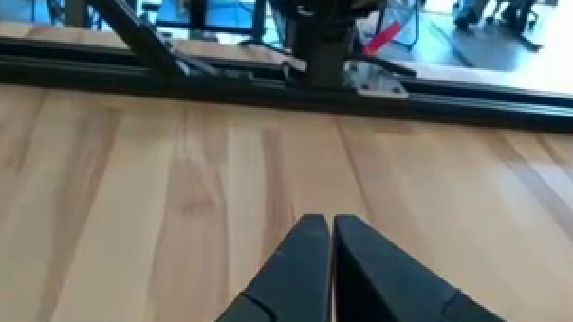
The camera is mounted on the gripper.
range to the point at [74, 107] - 514 mm.
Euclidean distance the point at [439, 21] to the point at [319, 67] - 3832 mm.
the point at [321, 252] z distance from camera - 88 mm.
